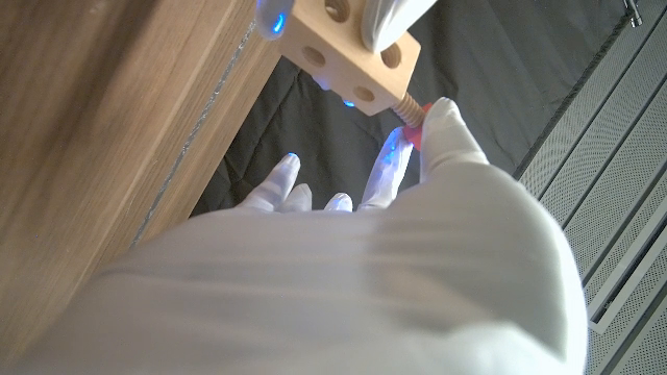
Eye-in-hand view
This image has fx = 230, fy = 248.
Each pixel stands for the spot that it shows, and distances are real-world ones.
the spot at (372, 158)–the spot at (579, 14) distance: 80 cm
the spot at (219, 172)–the spot at (318, 41) distance: 58 cm
the spot at (89, 248)–the spot at (399, 40) distance: 34 cm
depth at the spot at (318, 41): 9 cm
